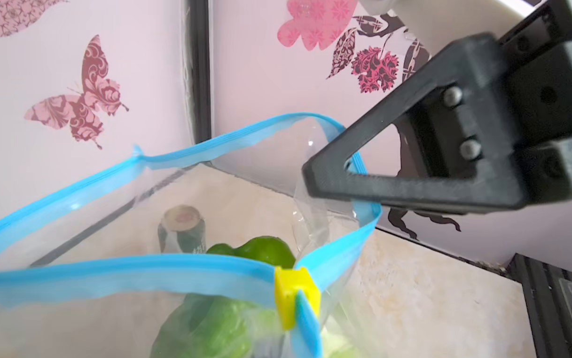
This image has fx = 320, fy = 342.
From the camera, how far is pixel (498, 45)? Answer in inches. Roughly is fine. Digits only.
5

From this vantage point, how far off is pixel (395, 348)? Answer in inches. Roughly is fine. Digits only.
17

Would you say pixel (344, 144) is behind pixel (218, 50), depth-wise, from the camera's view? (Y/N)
N

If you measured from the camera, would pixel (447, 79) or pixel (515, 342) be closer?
pixel (447, 79)

